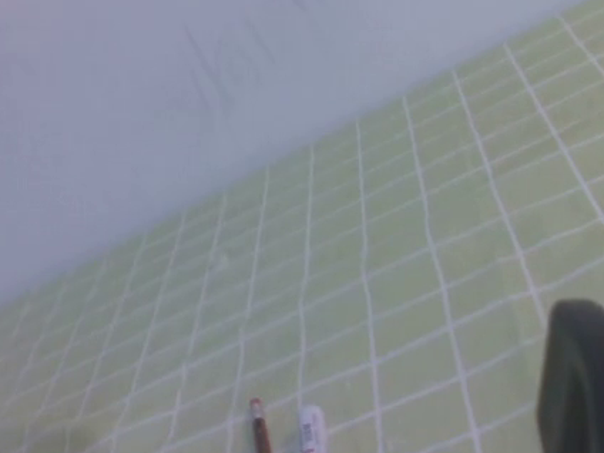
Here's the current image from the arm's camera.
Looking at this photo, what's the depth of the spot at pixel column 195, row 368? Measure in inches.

23.1 inches

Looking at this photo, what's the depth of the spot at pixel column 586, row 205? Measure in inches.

19.5 inches

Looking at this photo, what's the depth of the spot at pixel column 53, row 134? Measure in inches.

32.4 inches

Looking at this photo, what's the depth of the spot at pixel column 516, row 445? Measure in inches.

15.0 inches

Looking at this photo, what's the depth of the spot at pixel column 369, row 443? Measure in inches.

17.0 inches

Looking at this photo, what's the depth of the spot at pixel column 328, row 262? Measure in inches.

23.8 inches

